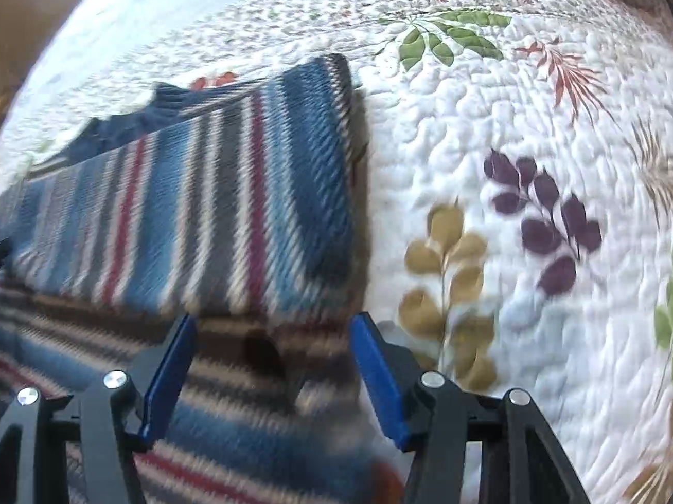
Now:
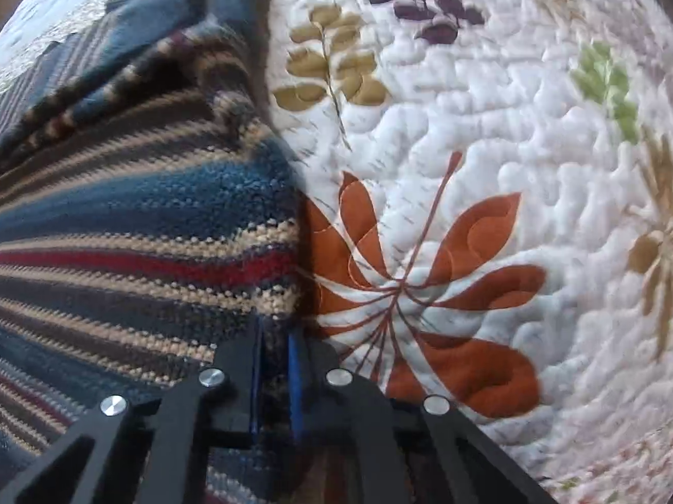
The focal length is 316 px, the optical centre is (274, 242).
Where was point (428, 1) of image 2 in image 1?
[555, 211]
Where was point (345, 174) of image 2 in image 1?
hidden
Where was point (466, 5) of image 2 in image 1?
[589, 215]
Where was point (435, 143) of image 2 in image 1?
hidden
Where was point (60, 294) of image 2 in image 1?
hidden
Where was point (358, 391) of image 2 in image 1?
on the gripper
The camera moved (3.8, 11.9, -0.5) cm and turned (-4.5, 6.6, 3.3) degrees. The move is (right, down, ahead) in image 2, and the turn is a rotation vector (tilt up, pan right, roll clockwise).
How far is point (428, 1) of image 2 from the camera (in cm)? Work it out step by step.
Same point in image 1: (555, 211)
Lens distortion: too large to triangulate
Depth by eye ≈ 13.8 cm
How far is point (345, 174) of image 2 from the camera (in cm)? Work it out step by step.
Same point in image 1: hidden, so can't triangulate
Depth by eye ≈ 12.6 cm
